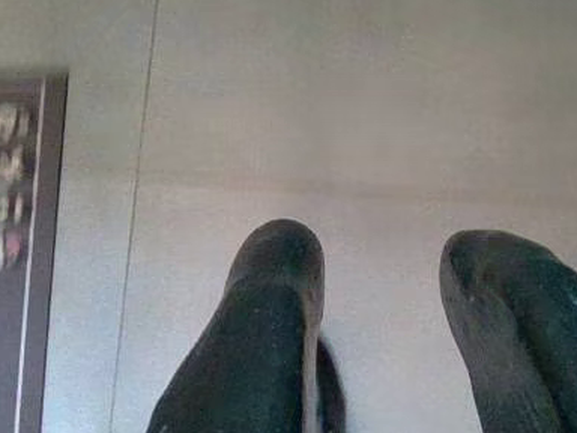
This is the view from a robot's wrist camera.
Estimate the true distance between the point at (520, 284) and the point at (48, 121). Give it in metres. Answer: Roughly 0.759m.
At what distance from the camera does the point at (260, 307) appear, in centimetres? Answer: The point at (260, 307) sits about 6.9cm away.
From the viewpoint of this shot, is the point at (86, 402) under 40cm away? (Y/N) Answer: N
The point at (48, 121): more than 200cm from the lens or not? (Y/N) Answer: N
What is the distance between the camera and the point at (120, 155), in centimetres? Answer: Depth: 72.8cm.
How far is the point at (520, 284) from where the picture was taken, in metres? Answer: The point at (520, 284) sits about 0.071m away.
